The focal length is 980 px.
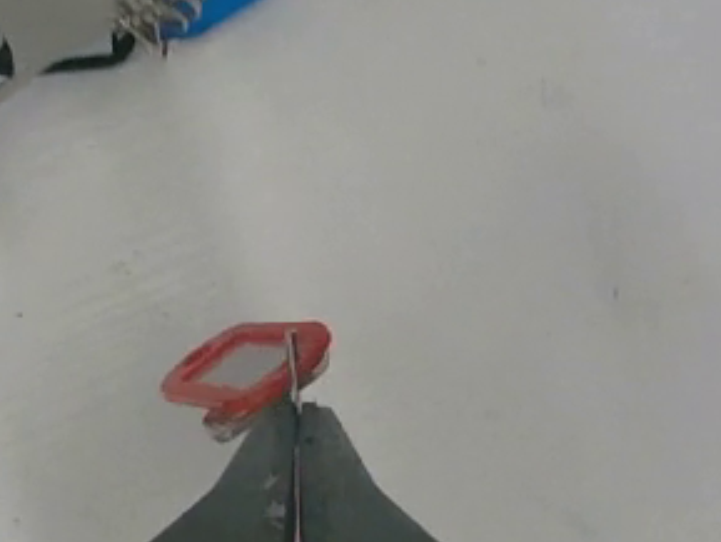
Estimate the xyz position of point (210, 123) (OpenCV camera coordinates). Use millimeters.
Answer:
(-46, -45, 298)

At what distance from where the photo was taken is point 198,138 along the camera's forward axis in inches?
11.70

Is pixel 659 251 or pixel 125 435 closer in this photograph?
pixel 125 435

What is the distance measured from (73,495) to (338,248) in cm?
10.8

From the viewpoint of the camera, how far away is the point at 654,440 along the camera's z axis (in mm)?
314

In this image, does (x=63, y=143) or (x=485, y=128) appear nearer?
(x=63, y=143)

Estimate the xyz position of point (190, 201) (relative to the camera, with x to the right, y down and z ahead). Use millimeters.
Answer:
(-52, -21, 294)

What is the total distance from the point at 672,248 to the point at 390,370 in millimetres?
102

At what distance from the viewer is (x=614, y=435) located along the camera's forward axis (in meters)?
0.31

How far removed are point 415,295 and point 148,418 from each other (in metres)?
0.09

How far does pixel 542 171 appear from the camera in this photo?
0.32 meters

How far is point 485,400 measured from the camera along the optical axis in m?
0.30

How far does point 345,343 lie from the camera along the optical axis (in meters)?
0.30

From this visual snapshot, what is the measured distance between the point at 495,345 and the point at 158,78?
0.436ft

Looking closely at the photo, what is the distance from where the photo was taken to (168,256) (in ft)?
0.95

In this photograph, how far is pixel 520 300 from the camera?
311 millimetres

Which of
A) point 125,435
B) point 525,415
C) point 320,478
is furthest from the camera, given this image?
point 525,415

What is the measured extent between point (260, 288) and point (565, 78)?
121 mm

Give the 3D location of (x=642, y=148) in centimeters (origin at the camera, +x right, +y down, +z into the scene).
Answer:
(9.2, -4.0, 32.5)

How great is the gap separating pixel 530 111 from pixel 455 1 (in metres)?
0.04

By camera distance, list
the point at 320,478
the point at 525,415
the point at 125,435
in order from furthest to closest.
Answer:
the point at 525,415
the point at 125,435
the point at 320,478

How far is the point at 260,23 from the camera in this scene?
1.002 ft

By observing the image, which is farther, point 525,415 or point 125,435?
point 525,415
